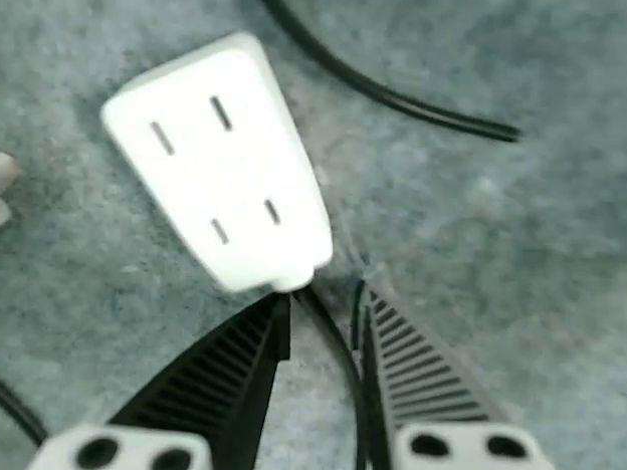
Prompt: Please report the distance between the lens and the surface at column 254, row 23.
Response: 9.1 cm.

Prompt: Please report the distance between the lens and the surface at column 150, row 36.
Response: 9.2 cm.

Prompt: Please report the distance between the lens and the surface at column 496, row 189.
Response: 11.1 cm.

